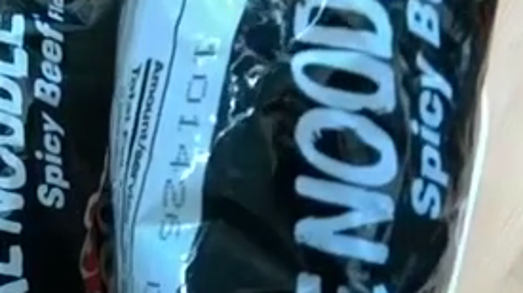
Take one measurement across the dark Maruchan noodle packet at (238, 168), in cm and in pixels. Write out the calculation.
Actual size ≈ 3.8 cm
Opposite edges: (113, 154), (464, 195)
Size in the image = √((464 - 113)² + (195 - 154)²) = 353 px
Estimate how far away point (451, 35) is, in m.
0.062
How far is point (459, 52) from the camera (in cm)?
6.3
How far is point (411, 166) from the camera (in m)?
0.061
